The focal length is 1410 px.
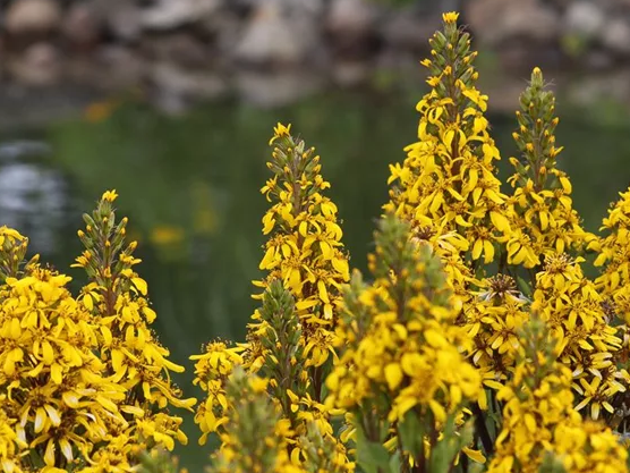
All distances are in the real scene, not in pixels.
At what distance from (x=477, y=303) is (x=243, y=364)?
38 cm

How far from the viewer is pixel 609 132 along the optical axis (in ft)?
31.2

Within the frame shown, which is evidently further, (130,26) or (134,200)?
(130,26)

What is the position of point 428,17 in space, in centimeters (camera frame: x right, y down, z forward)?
(110, -211, 1365)

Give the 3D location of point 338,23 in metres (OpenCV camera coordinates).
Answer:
(0.23, -2.09, 13.90)

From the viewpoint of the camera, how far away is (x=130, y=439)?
200cm

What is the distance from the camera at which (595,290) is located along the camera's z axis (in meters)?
2.09

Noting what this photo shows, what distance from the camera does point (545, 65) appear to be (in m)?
13.0

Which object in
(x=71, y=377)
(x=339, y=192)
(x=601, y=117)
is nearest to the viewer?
(x=71, y=377)

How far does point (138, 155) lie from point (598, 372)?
24.1 ft

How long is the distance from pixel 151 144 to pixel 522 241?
7476mm

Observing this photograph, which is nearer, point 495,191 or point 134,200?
point 495,191

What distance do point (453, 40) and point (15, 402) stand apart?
34.9 inches

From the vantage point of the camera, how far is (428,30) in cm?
1342

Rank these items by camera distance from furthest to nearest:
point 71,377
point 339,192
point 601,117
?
point 601,117
point 339,192
point 71,377

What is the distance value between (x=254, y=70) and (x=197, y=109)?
92.0 inches

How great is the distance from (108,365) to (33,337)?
0.84 feet

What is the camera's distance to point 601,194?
24.3 feet

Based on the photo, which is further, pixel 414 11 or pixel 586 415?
pixel 414 11

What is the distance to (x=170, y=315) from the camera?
5.59m

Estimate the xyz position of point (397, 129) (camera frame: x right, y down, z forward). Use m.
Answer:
(0.58, -0.75, 9.91)

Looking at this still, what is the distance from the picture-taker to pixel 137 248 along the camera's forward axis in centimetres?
678

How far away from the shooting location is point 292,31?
1373 cm
